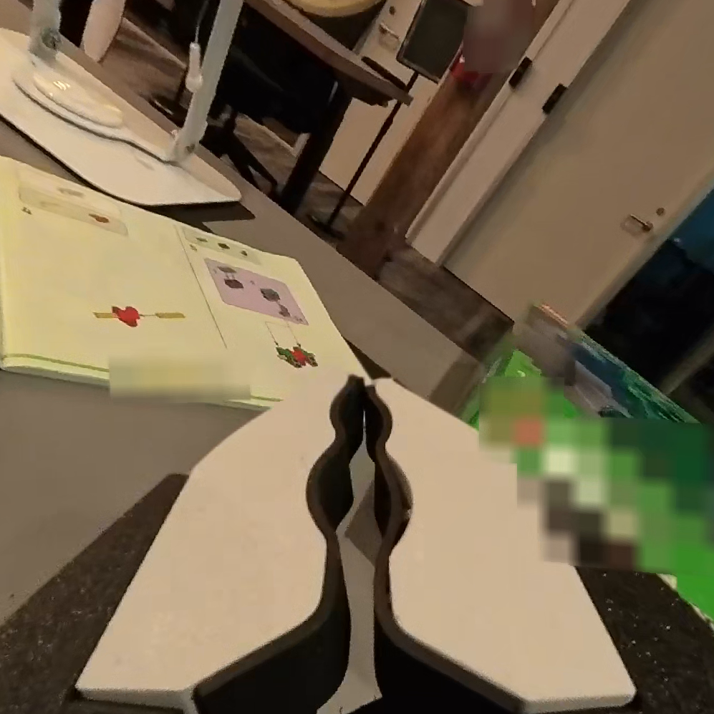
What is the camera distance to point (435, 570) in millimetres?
75

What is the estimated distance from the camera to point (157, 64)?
3789 millimetres

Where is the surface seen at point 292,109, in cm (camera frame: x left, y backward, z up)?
(26.0, -244.1, 95.7)

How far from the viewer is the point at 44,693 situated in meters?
0.059

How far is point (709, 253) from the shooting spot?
11.101 ft

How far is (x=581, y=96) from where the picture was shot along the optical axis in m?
3.415

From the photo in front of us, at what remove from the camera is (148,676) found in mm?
61

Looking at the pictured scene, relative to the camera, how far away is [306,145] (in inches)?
79.16

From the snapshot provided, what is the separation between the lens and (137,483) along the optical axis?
0.201 metres

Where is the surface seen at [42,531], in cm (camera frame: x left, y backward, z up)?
(9.4, -16.7, -5.3)

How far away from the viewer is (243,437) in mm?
103

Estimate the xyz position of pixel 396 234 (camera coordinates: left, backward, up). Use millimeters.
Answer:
(-166, -2562, 498)
